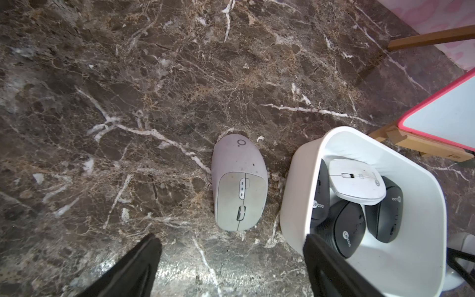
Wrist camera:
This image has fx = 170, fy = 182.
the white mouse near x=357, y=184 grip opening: 61 mm
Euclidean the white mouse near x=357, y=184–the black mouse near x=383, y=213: 77 mm
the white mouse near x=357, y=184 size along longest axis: 86 mm
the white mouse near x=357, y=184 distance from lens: 234 mm
